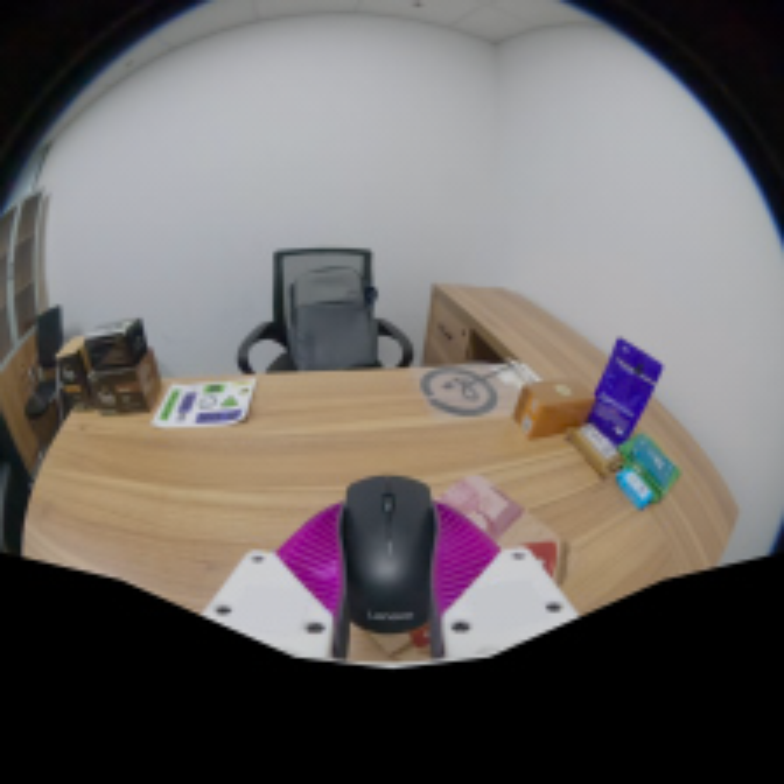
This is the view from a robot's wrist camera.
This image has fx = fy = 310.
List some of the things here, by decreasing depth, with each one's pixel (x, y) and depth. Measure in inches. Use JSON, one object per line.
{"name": "wooden cabinet", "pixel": [453, 334], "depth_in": 47.1}
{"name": "black office chair", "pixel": [292, 264], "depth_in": 44.9}
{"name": "gray backpack", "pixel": [330, 327], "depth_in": 43.4}
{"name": "sticker sheet", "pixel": [218, 404], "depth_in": 19.6}
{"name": "brown cardboard box", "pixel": [544, 407], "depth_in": 18.4}
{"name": "purple pouch", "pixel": [631, 376], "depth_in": 18.1}
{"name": "blue small box", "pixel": [631, 484], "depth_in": 15.2}
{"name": "pink box", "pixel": [491, 509], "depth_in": 14.7}

